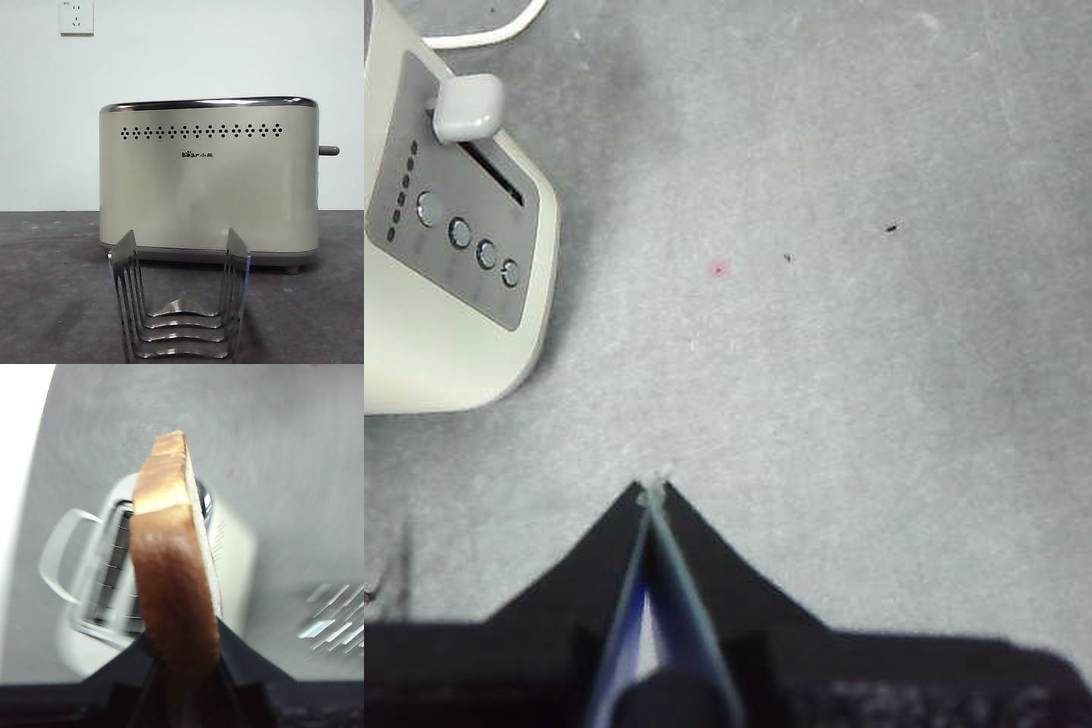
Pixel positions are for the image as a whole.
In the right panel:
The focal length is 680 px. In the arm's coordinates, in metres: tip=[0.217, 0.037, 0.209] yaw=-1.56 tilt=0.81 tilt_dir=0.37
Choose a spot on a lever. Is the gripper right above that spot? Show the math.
Lever: at (469, 108)
Spot straight below the gripper: (809, 572)
Error right in the image ≈ -0.097 m
Error up in the image ≈ 0.162 m
Image right, in the arm's axes = (cos(yaw), sin(yaw)) = (cos(-1.56), sin(-1.56)) = (0.011, -1.000)
Image up, in the arm's axes = (-sin(yaw), cos(yaw)) = (1.000, 0.011)
Move = error right * image right + error up * image up = -0.097 * (0.011, -1.000) + 0.162 * (1.000, 0.011) = (0.161, 0.099) m
Goal = tip + move = (0.217, 0.037) + (0.161, 0.099) = (0.378, 0.136) m
Distance to move = sqrt(0.161^2 + 0.099^2) = 0.189 m
Lined up (within 0.02 m)? 0.189 >= 0.02, so no
